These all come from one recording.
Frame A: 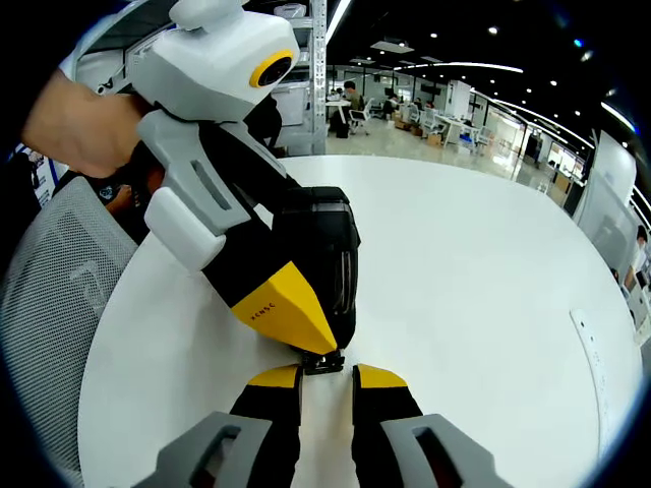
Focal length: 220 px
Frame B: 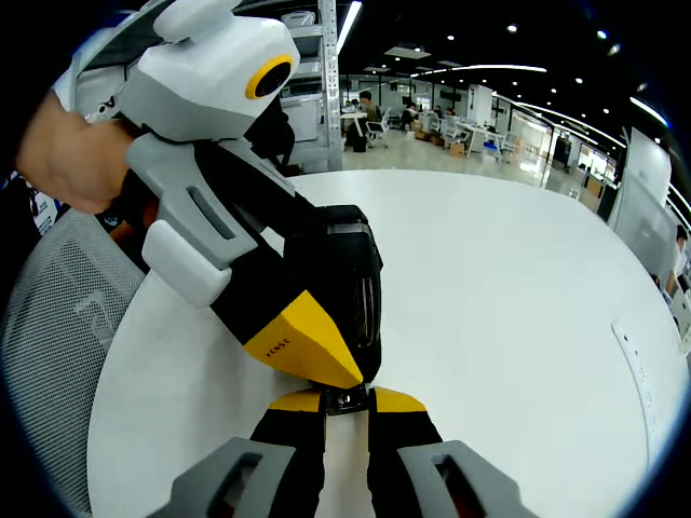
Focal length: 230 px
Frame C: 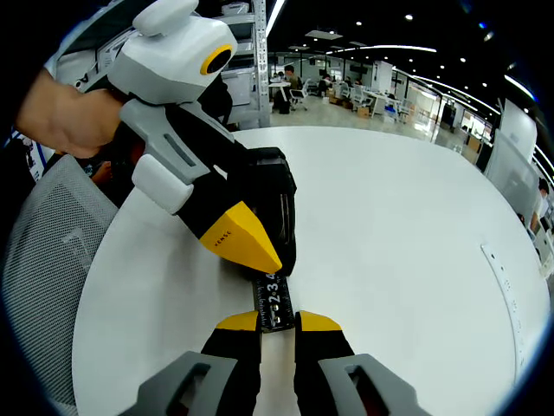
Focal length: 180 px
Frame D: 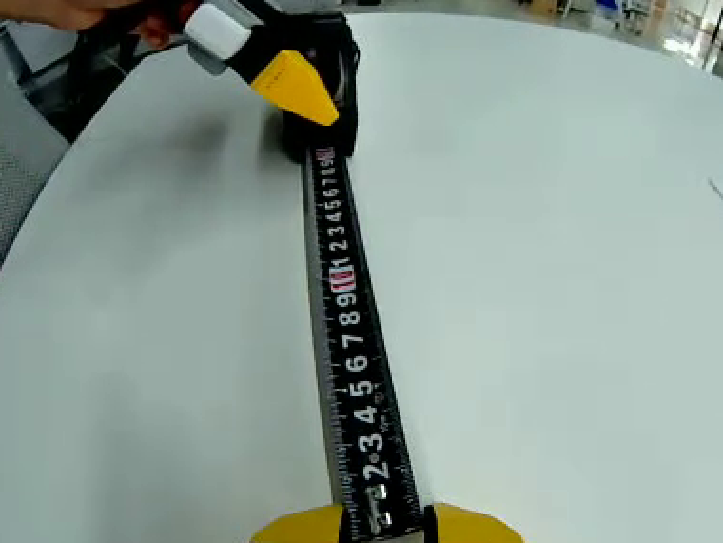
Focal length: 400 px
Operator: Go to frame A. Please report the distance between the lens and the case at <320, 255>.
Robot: 0.097m.
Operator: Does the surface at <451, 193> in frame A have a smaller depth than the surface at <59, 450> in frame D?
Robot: Nope.
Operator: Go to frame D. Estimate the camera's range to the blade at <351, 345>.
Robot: 0.147m.
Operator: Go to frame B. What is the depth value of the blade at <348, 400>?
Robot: 0.112m.
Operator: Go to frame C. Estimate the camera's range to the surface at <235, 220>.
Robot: 0.090m.
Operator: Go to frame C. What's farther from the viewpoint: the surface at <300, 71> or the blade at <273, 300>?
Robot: The surface at <300, 71>.
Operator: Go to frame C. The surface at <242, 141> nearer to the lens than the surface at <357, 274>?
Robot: Nope.
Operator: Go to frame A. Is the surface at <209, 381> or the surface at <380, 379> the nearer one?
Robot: The surface at <380, 379>.
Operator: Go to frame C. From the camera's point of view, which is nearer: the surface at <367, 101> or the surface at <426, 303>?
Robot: The surface at <426, 303>.
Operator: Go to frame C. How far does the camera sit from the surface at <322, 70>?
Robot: 4.083m.
